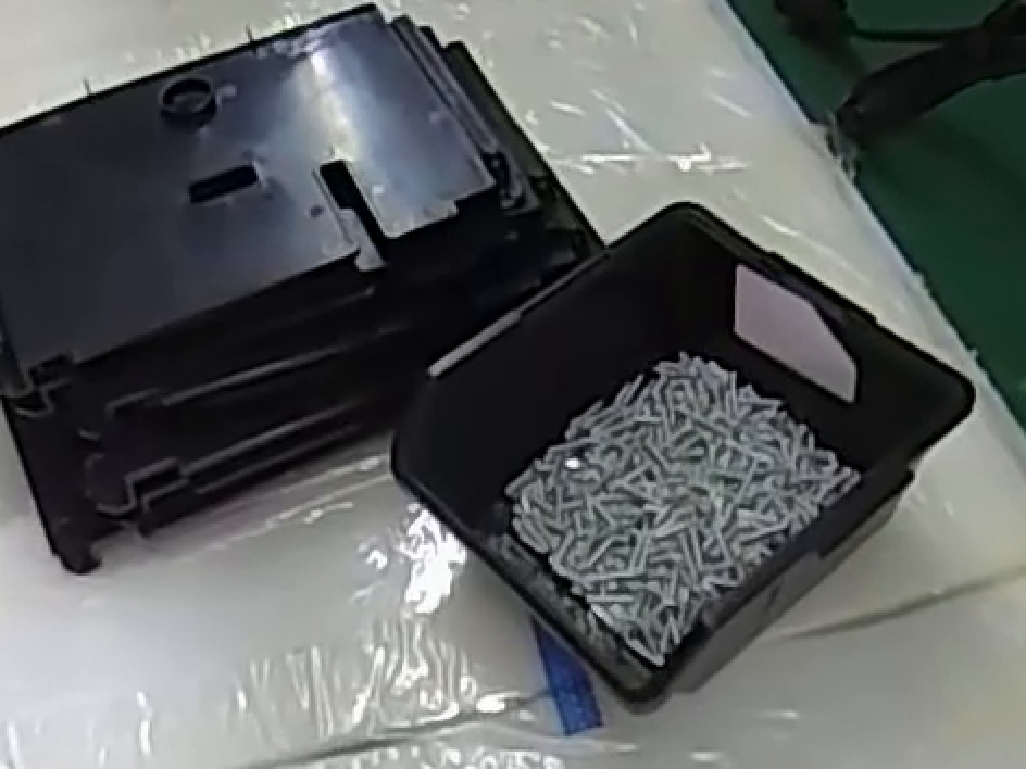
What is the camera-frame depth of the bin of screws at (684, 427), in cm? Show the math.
Opposite edges: (830, 288), (522, 604)
Physical size parallel to the image plane ≈ 13.7 cm
Size in the image = sqrt((830 - 522)^2 + (604 - 288)^2) = 441 px
Focal length ≈ 1420 px
Depth = focal length * physical size / size in the image = 1420 * 13.7 / 441 = 44.1 cm
